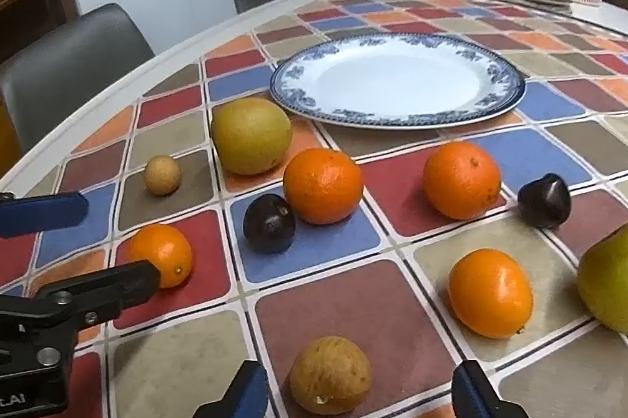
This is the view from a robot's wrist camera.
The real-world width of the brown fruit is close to 2.7 centimeters.
